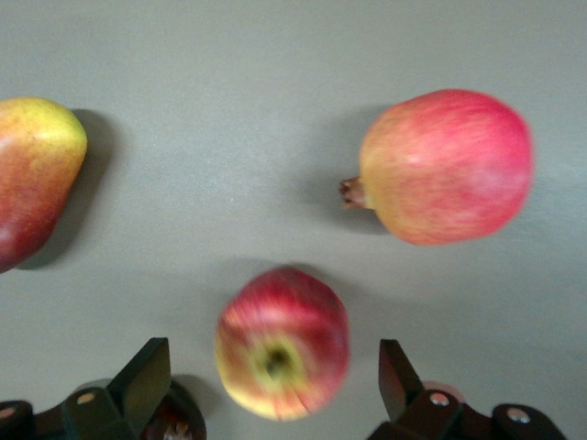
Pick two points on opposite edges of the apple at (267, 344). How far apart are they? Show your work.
Real size ≈ 6.4 cm
Endpoints: (215, 344), (348, 344)
Size in the image = 348 − 215 = 133 px
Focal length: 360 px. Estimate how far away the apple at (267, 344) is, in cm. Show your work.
Depth = focal length × real size ÷ size in the image = 360 × 6.4 ÷ 133 = 17.3 cm
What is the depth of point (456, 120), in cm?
14.1
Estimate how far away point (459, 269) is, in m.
0.21
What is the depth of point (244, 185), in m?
0.22
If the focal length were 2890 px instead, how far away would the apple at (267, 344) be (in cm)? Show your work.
Depth = focal length × real size ÷ size in the image = 2890 × 6.4 ÷ 133 = 139.1 cm
